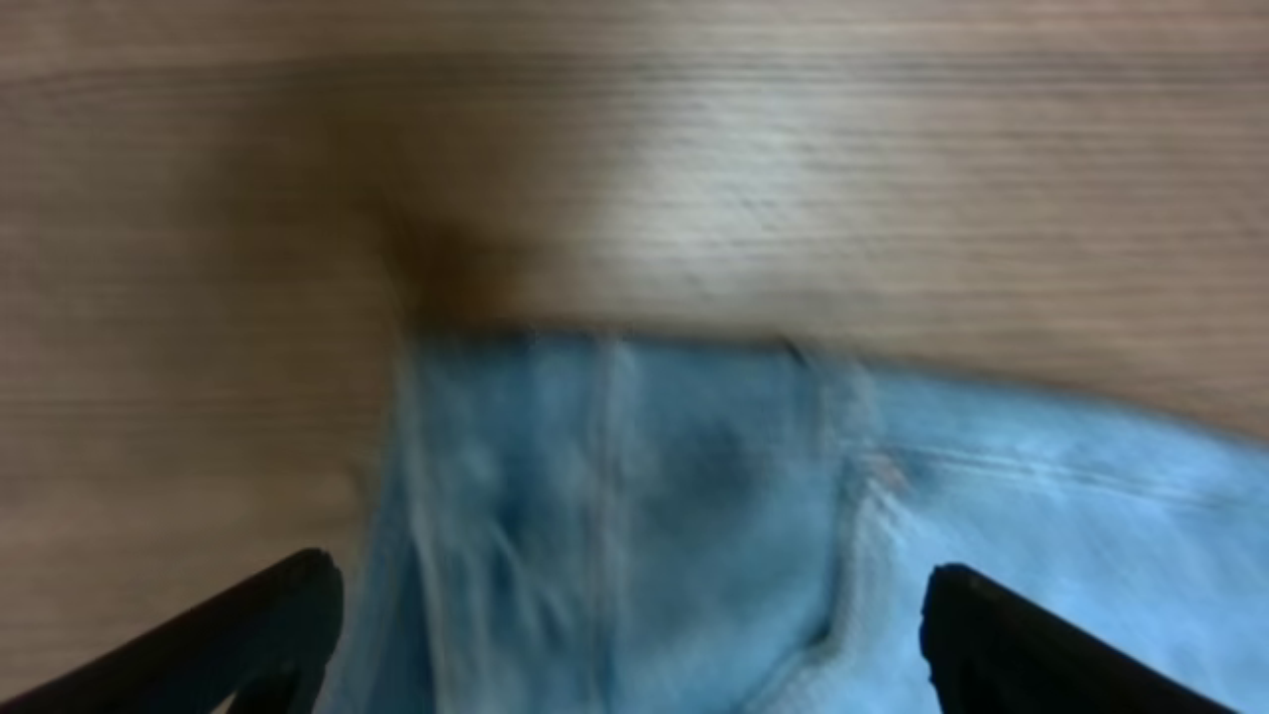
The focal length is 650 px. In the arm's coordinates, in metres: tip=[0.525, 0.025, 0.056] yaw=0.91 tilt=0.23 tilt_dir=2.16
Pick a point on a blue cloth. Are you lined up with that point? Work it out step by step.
Blue cloth: at (677, 508)
Where the gripper would land: (614, 438)
Error right in the image ≈ 0.016 m
Error up in the image ≈ -0.019 m
Image right, in the arm's axes = (cos(yaw), sin(yaw)) = (cos(0.91), sin(0.91)) = (0.614, 0.790)
Image up, in the arm's axes = (-sin(yaw), cos(yaw)) = (-0.790, 0.614)
Move = error right × image right + error up × image up = 0.016 × (0.614, 0.790) + (-0.019) × (-0.790, 0.614) = (0.025, 0.001) m
Target = tip + move = (0.525, 0.025) + (0.025, 0.001) = (0.550, 0.026) m
Length of the move = √(0.025² + 0.001²) = 0.025 m
Lined up (within 0.02 m)? 0.025 ≥ 0.02, so no
